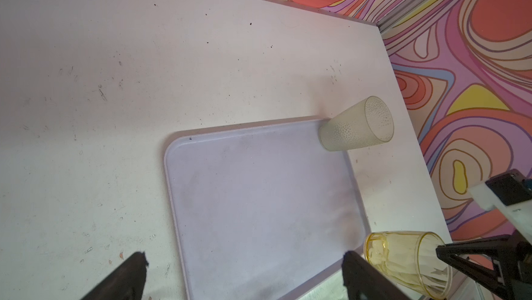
For alignment with the lilac tray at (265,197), what lateral step should the arm take, in cm?

4.1 right

How deep is the lilac tray relative to the fingertips, in the gripper's pointing direction, in cm?

21.5

